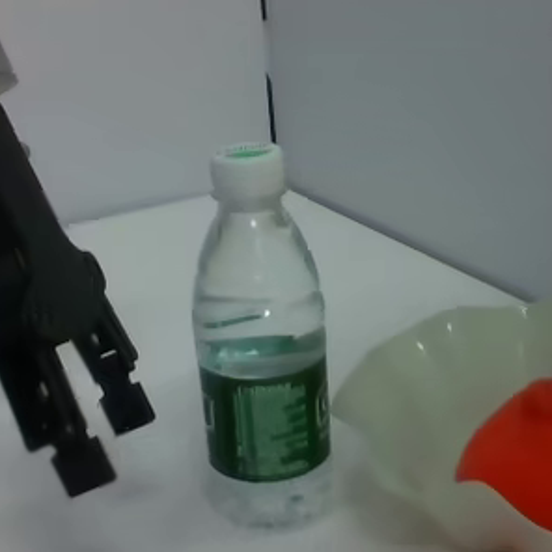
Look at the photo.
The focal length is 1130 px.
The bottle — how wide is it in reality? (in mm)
58 mm.
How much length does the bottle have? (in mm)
178 mm.
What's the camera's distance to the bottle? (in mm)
491 mm.
